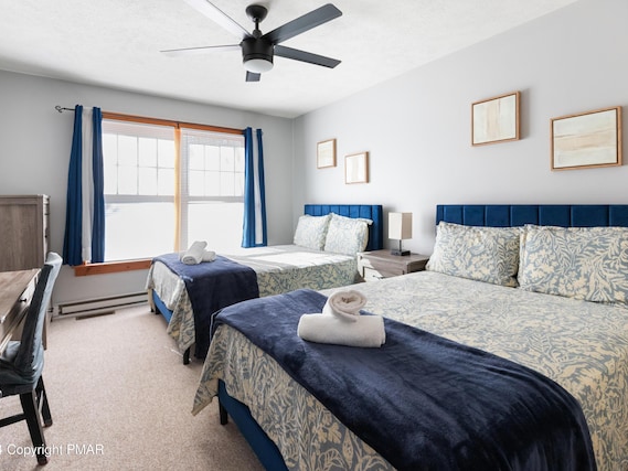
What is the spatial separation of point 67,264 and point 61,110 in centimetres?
170

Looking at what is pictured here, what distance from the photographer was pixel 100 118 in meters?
3.98

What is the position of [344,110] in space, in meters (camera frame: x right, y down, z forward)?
(0.40, -1.63, 4.52)

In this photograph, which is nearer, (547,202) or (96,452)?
(96,452)

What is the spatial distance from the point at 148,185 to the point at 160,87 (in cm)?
121

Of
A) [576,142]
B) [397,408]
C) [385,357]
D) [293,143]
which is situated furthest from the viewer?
[293,143]

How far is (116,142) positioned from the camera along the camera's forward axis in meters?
4.22

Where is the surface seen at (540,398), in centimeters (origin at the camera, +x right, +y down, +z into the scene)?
(65, 47, 100)

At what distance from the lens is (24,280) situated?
205 centimetres

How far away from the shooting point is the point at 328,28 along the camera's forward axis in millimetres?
2726

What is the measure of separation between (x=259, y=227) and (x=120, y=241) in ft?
5.94

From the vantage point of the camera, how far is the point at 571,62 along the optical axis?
242cm

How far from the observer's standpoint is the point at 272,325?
1.59 meters

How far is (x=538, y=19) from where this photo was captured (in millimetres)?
2575

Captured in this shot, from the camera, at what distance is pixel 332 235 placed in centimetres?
420

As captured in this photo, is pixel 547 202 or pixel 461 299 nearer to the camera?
pixel 461 299

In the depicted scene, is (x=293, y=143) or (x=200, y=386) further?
(x=293, y=143)

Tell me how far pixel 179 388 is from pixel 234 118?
12.4 ft

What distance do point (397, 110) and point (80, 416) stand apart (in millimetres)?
3763

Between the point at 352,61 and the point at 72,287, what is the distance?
12.9ft

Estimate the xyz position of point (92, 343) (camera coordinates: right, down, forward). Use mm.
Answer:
(-1982, 966, 3116)

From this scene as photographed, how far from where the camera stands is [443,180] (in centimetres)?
336

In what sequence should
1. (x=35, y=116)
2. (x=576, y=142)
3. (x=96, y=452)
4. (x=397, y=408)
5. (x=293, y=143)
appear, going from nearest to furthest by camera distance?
(x=397, y=408)
(x=96, y=452)
(x=576, y=142)
(x=35, y=116)
(x=293, y=143)
